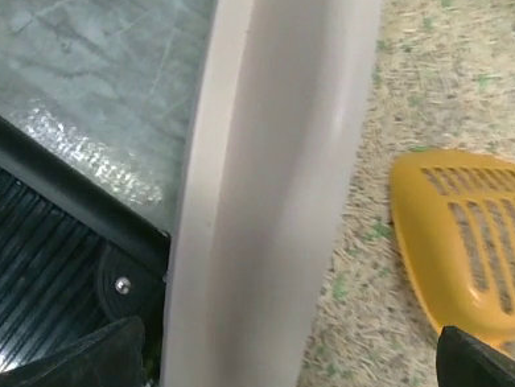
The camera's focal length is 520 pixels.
### For alignment with the scoop seen at [502, 251], would you move the gripper left or right? Tell me briefly.
Looks like right.

### After going 0.036 m forward, am I still short of the scoop seen at [502, 251]? True or false?
true

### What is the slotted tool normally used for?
Scooping and sifting litter

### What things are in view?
Yellow scoop, speckled granules, pale box rim, black ridged object, grey surface

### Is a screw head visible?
Yes, a screw head is visible on the left.

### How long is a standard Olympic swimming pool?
A standard Olympic swimming pool is 50 metres long.

